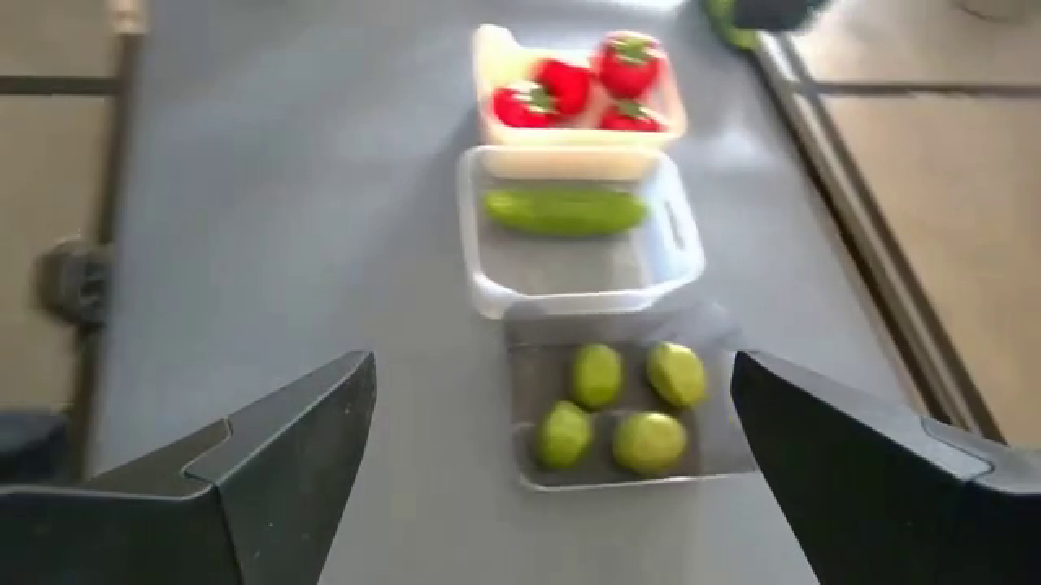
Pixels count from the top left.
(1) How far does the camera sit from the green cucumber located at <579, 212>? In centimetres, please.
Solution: around 50.2 centimetres
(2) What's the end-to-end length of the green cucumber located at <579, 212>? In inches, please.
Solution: around 6.3 inches
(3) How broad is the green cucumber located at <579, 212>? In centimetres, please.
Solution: around 4.5 centimetres
